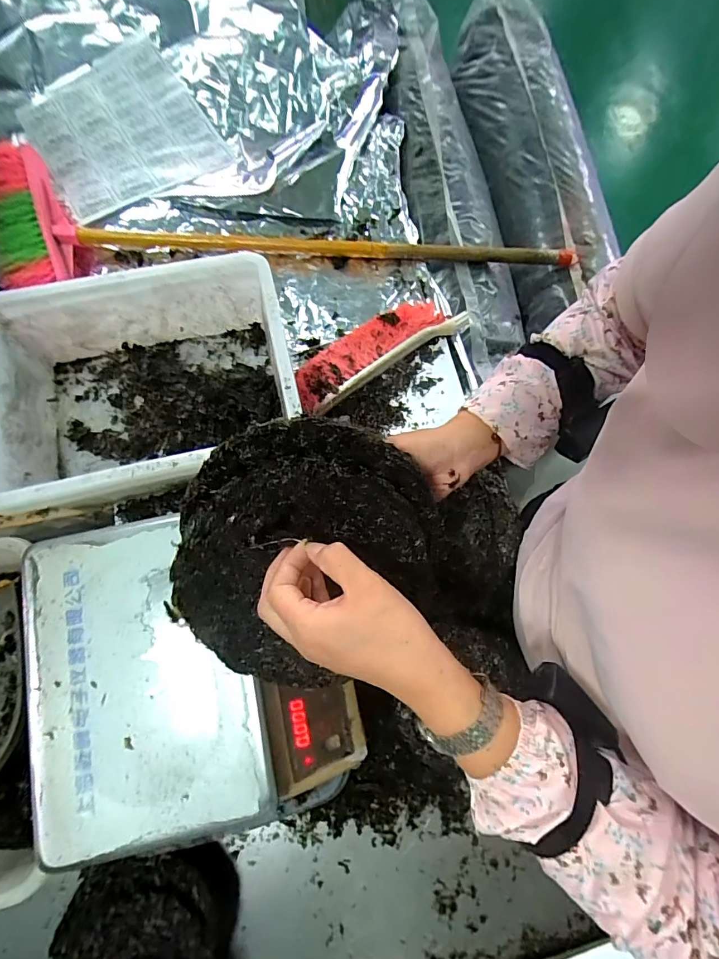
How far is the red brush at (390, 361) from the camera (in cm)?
64.4
